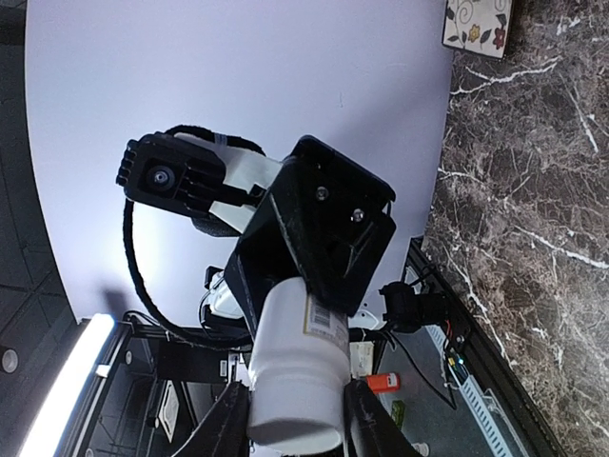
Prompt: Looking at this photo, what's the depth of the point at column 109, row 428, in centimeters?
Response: 334.2 centimeters

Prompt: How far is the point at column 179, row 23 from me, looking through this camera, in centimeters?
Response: 51.9 centimeters

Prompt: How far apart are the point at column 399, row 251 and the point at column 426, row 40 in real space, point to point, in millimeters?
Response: 498 millimeters

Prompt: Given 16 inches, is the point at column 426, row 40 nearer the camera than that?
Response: No

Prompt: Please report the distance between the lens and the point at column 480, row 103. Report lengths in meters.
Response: 0.470 meters

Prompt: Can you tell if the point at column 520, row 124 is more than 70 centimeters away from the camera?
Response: No

